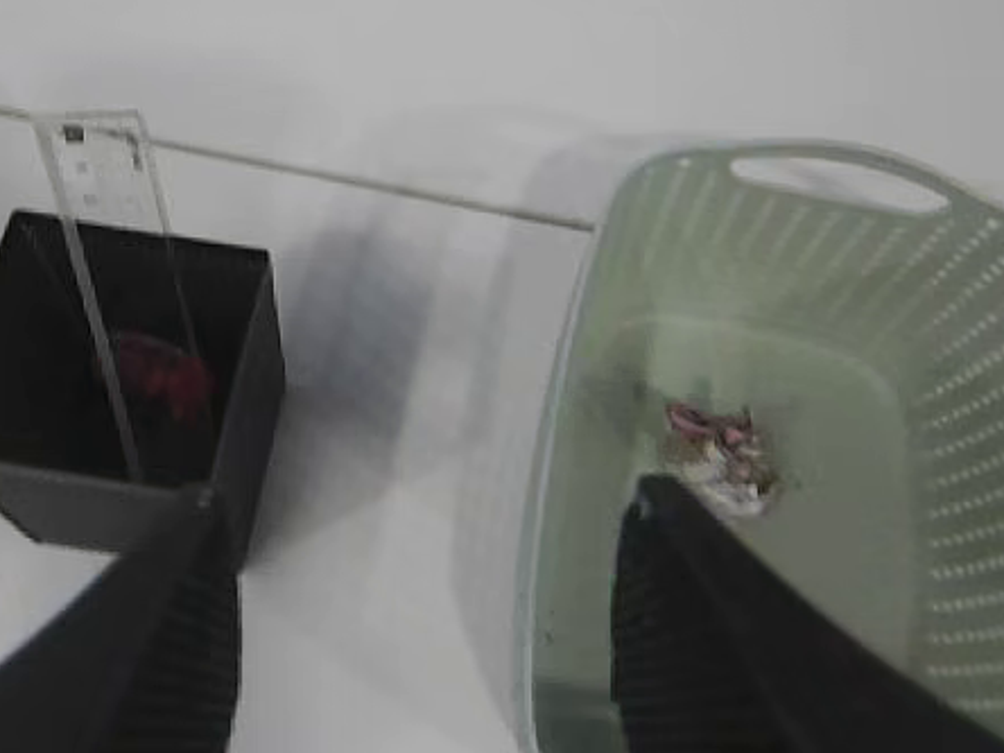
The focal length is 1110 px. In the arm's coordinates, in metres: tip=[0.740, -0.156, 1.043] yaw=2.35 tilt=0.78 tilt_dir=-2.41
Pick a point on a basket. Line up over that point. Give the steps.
Basket: pixel (907, 349)
Going straight down, the gripper lands at: (369, 632)
Offset right in the picture: about 0.191 m
Offset up in the picture: about 0.094 m
Picture right, in the arm's axes = (cos(yaw), sin(yaw)) = (cos(2.35), sin(2.35)) = (-0.703, 0.711)
Picture up, in the arm's axes = (-sin(yaw), cos(yaw)) = (-0.711, -0.703)
Move = offset right * picture right + offset up * picture up = 0.191 * (-0.703, 0.711) + 0.094 * (-0.711, -0.703) = (-0.201, 0.070) m
Goal = tip + move = (0.740, -0.156) + (-0.201, 0.070) = (0.539, -0.086) m
Length of the move = sqrt((-0.201)^2 + 0.070^2) = 0.213 m
Lined up already (within 0.02 m)? 0.213 >= 0.02, so no
